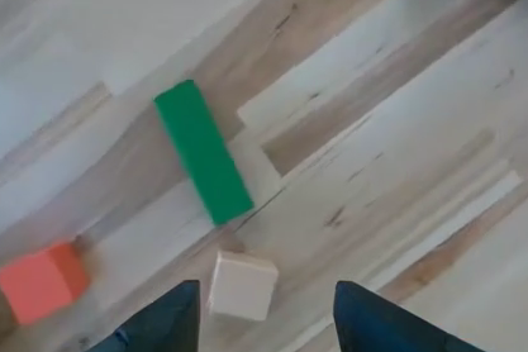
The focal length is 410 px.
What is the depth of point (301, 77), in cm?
22.4
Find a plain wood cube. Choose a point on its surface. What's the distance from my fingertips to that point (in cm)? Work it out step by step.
Where the fingertips would meet: pixel (274, 302), depth ~ 11.0 cm
Plain wood cube: pixel (243, 286), depth ~ 22.0 cm
Ahead = object depth - fingertip depth = 22.0 - 11.0 = 11.0 cm
Right of the fingertips ~ -0.6 cm
Down from the fingertips ~ 1.1 cm
Total distance = sqrt(ahead**2 + right**2 + down**2) = sqrt(11.0**2 + (-0.6)**2 + 1.1**2) = 11.1 cm
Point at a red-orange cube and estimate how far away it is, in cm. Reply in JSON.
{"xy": [41, 280], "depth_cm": 20.0}
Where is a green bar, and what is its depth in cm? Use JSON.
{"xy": [203, 151], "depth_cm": 21.3}
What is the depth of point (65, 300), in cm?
20.2
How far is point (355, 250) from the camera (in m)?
0.238
